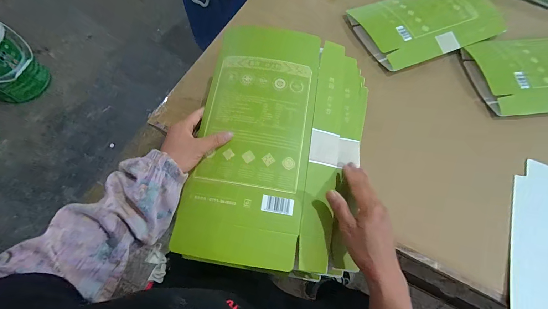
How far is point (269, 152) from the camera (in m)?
0.356
